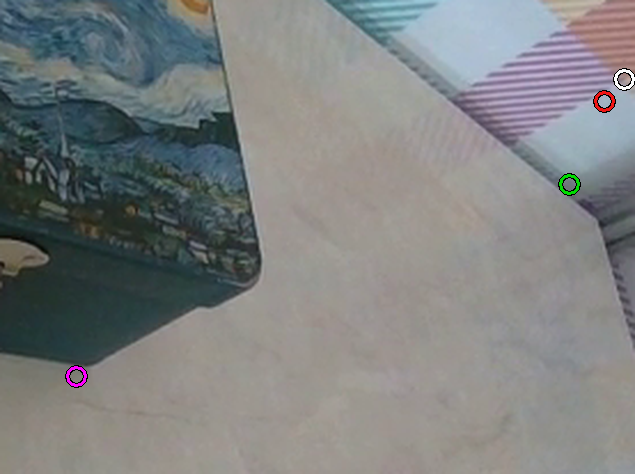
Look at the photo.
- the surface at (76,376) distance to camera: 29 centimeters
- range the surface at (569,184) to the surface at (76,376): 63 centimeters
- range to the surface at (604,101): 76 centimeters
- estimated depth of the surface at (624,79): 74 centimeters
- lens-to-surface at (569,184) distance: 85 centimeters
